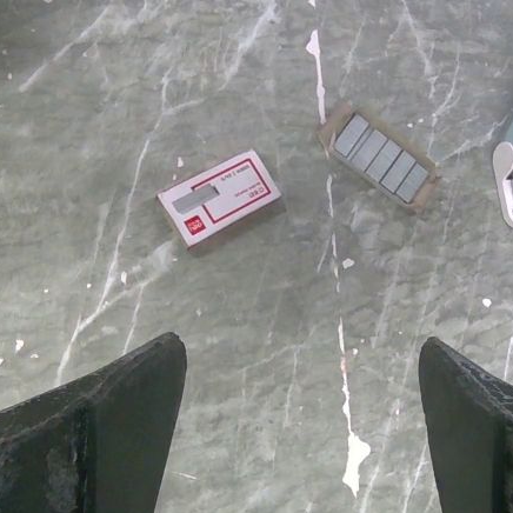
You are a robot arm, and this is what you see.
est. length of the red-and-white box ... 0.069 m
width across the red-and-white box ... 0.036 m
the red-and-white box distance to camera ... 0.320 m
